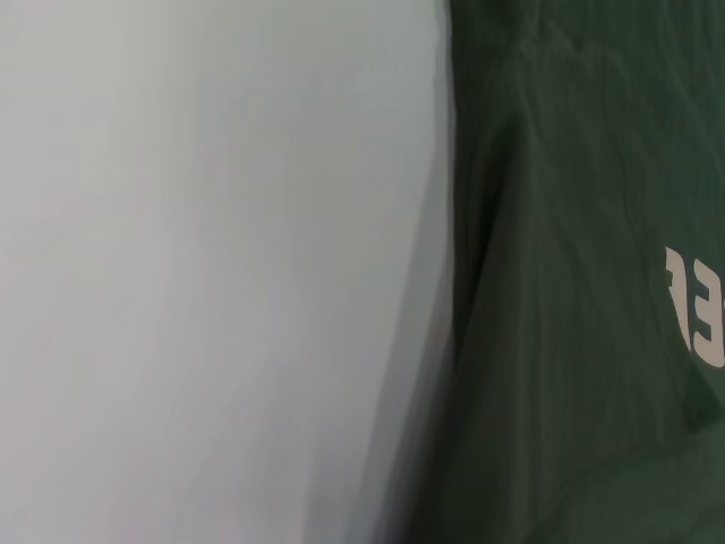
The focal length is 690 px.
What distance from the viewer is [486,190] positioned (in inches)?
9.91

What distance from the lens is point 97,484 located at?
15.1cm

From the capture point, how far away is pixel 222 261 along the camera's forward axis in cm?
18.0

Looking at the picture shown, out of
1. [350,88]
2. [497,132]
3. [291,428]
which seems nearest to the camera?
[291,428]

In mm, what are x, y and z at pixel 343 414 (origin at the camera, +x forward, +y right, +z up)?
(198, -3, -39)

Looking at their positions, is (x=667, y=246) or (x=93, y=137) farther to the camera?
(x=667, y=246)

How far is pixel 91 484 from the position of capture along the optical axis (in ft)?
0.493

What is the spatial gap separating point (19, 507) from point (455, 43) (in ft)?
0.683

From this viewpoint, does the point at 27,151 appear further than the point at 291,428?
No

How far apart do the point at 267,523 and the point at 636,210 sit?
0.758ft

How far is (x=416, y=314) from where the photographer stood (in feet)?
0.732

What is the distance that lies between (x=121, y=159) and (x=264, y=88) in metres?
0.050

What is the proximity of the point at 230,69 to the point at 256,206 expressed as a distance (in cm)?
3.9

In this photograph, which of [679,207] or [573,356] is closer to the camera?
[573,356]

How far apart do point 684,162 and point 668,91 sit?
3.9 centimetres

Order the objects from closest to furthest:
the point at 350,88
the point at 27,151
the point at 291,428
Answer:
1. the point at 27,151
2. the point at 291,428
3. the point at 350,88

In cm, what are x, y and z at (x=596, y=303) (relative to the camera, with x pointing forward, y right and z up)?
(28.1, 9.8, -1.1)

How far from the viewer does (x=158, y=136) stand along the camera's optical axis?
0.174 meters

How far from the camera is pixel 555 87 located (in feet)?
0.959

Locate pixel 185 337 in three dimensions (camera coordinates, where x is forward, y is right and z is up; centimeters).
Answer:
(17.0, -4.2, -1.5)

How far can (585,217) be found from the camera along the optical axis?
29.0 cm

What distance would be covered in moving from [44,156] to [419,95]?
132 mm

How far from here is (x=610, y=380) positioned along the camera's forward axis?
27.6cm
